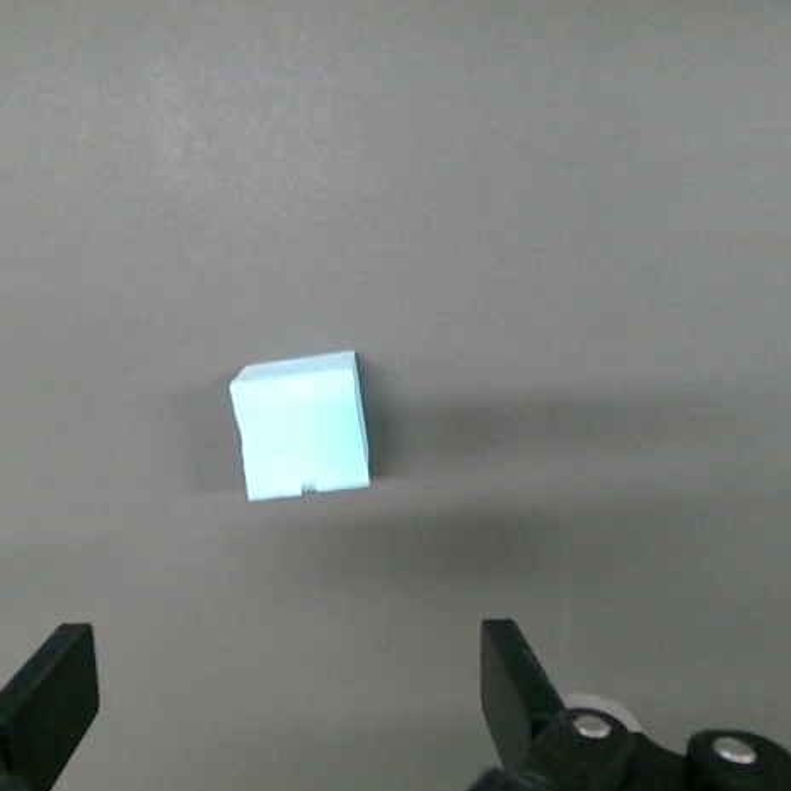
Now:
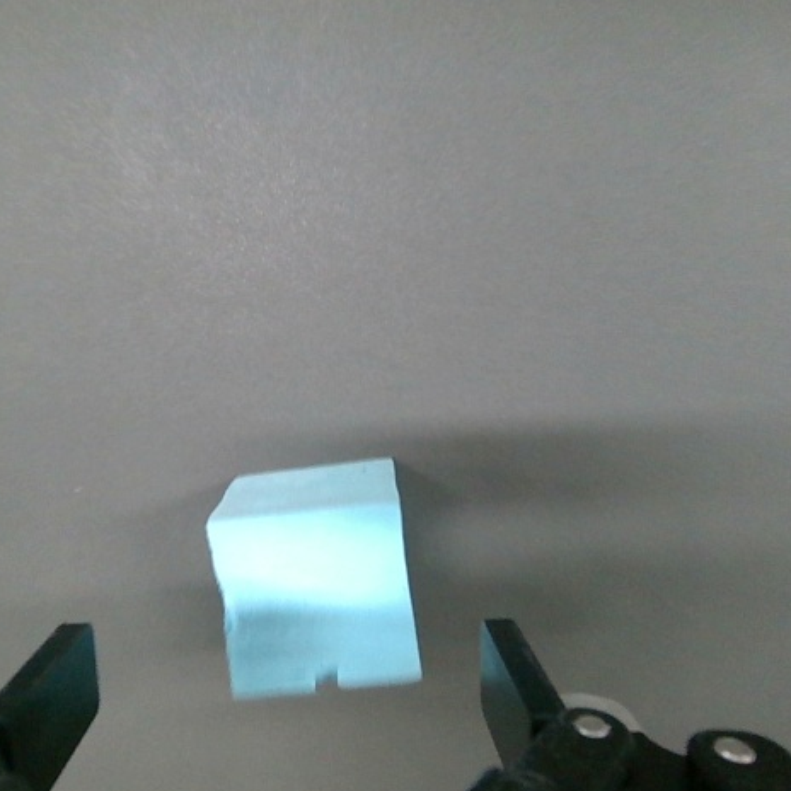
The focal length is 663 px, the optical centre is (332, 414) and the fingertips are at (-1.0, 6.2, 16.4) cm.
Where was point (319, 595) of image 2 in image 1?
[304, 448]
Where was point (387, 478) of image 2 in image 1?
[349, 359]
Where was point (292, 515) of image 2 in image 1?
[284, 378]
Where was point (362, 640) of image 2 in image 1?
[331, 465]
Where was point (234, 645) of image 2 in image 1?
[248, 464]
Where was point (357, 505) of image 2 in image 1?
[327, 371]
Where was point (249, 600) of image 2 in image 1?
[258, 437]
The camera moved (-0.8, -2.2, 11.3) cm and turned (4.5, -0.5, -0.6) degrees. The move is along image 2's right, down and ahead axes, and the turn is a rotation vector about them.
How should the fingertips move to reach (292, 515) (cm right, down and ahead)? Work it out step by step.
Same point in image 1: (284, 378)
Lens distortion: small
Without the rotation = (284, 378) rotated by (-4.5, 0.5, 0.6) degrees = (290, 430)
Parallax in y = 430 - 515 = -85 px
Pixels from centre = 430 - 414 = 16 px
Depth = (focal length × move down - pixels from centre × move ahead) / parallax = (663 × (-2.2) - 16 × 11.3) / (-85) = (-1458.6 - 180.8) / (-85) = -1639.4 / (-85) = 19.3 cm
Right of the camera = (x - centre x) × depth / focal length = (292 - 332) × 19.3 / 663 = -1.2 cm
Down from the camera = (y - centre y) × depth / focal length = (515 - 414) × 19.3 / 663 = 2.9 cm
From the fingertips = (right, down, depth) - fingertips = (-1.2, 2.9, 19.3) - (-1.0, 6.2, 16.4) = (-0.2, -3.3, 2.9) cm
Would the fingertips close on that exact spot? no
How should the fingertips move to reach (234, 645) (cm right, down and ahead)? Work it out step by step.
Same point in image 1: (248, 464)
Lens distortion: small
Without the rotation = (248, 464) rotated by (-4.5, 0.5, 0.6) degrees = (252, 516)
Parallax in y = 516 - 645 = -129 px
Pixels from centre = 516 - 414 = 102 px
Depth = (focal length × move down - pixels from centre × move ahead) / parallax = (663 × (-2.2) - 102 × 11.3) / (-129) = (-1458.6 - 1152.6) / (-129) = -2611.2 / (-129) = 20.2 cm
Right of the camera = (x - centre x) × depth / focal length = (234 - 332) × 20.2 / 663 = -3.0 cm
Down from the camera = (y - centre y) × depth / focal length = (645 - 414) × 20.2 / 663 = 7.0 cm
From the fingertips = (right, down, depth) - fingertips = (-3.0, 7.0, 20.2) - (-1.0, 6.2, 16.4) = (-2.0, 0.8, 3.8) cm
Would the fingertips close on that exact spot? no
